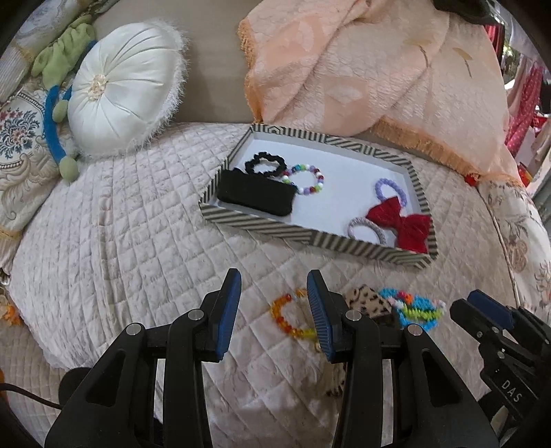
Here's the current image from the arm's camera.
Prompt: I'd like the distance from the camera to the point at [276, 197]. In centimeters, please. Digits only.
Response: 28

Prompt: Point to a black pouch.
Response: [257, 197]

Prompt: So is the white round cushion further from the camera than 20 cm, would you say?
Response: yes

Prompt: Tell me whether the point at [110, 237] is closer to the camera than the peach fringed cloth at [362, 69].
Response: yes

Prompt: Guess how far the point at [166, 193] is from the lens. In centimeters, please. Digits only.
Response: 32

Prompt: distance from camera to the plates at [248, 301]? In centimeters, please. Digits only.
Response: can't see any plates

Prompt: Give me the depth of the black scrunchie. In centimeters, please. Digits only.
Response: 36

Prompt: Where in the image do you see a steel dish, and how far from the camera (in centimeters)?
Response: steel dish not found

